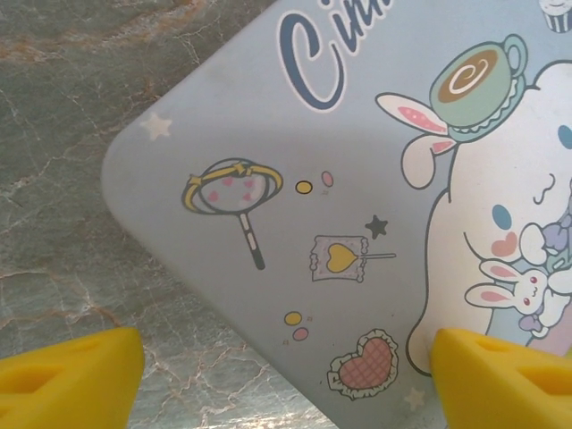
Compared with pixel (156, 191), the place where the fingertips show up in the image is lower.
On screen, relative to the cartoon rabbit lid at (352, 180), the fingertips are lower.
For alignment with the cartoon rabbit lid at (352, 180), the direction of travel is right.
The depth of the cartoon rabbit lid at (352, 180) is 3 inches.
